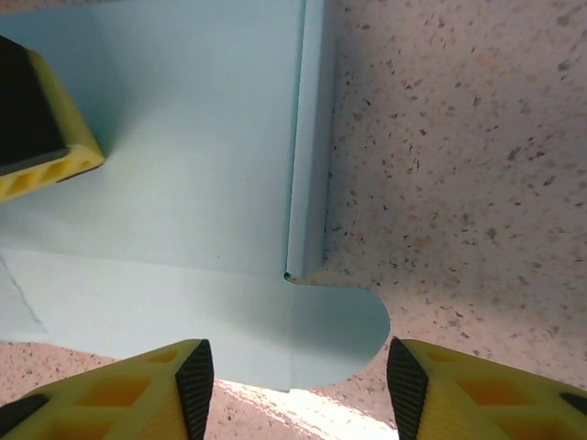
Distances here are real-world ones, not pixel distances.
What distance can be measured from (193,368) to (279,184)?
0.066m

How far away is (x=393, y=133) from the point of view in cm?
15.1

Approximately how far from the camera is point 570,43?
0.134m

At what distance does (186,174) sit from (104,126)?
0.040 m

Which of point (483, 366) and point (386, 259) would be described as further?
point (386, 259)

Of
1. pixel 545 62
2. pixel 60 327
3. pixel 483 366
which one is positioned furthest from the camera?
pixel 60 327

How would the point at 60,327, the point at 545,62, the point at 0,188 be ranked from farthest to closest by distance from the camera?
the point at 60,327 > the point at 545,62 > the point at 0,188

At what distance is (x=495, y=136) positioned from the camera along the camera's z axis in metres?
0.140

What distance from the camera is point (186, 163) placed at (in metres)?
0.131

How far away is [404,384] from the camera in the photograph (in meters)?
0.081

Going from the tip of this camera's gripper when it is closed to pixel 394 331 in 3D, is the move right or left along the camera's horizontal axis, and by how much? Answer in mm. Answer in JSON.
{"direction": "right", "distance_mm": 40}

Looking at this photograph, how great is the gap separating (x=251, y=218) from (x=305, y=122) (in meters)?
0.038

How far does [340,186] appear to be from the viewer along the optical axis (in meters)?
0.156

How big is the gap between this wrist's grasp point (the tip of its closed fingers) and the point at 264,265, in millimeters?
44

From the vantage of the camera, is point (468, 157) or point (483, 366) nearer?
point (483, 366)

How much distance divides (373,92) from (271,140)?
0.191ft

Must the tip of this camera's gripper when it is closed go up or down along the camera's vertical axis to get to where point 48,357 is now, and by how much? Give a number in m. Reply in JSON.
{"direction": "down", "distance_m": 0.041}

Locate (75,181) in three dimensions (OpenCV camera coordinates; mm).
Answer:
(-88, -17, 143)

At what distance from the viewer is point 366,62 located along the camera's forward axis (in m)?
0.154

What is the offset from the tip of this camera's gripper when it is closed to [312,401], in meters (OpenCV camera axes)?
(0.006, 0.045, 0.066)

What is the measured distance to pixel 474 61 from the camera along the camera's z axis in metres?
0.142

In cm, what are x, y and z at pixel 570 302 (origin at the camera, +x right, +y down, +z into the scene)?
(10.3, 2.9, 13.3)

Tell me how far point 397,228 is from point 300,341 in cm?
6.2

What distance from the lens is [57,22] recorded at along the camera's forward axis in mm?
150

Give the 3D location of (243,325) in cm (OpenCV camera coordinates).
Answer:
(-2.1, 4.2, 14.6)

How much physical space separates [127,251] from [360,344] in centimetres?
10.2
